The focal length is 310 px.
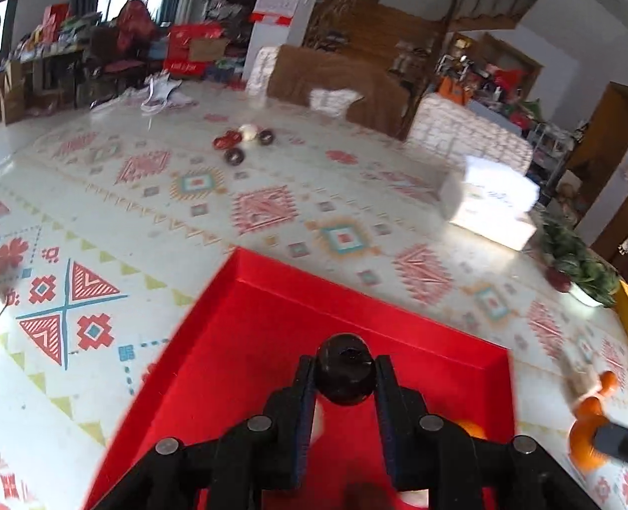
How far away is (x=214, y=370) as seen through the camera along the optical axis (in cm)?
18.3

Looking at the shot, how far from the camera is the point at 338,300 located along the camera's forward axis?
0.742 ft

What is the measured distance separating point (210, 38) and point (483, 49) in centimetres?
351.6

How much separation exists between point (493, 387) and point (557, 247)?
0.369 m

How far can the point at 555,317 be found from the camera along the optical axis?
0.319 meters

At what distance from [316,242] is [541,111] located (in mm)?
5119

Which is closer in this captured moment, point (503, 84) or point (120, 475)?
point (120, 475)

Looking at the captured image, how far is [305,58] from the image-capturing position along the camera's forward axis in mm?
769

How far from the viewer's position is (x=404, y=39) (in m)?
3.084

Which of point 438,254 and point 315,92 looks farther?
point 315,92

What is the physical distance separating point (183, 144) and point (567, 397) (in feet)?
1.949

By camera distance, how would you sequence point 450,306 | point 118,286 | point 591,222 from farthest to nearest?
1. point 591,222
2. point 450,306
3. point 118,286

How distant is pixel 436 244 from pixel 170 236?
0.987 ft

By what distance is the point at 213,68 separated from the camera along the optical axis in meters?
2.095

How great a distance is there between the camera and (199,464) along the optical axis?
6.1 centimetres

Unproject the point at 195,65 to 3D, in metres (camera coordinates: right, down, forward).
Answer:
(-1.010, -1.582, 2.066)

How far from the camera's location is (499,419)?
17.5cm

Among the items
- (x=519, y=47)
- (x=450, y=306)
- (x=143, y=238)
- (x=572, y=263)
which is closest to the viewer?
(x=143, y=238)

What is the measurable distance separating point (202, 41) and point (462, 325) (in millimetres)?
2758

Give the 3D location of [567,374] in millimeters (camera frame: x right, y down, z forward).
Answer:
(294, 134, 246)

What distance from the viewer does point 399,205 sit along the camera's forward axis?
0.408 m

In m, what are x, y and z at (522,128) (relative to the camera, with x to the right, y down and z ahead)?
(1.929, -1.268, 2.250)

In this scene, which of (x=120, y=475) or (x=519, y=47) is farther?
(x=519, y=47)
